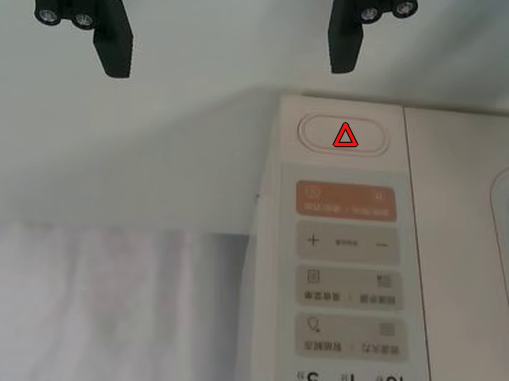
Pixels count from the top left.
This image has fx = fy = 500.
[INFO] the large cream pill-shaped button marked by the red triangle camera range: 30.7 centimetres
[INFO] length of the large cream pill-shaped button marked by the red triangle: 5.7 centimetres
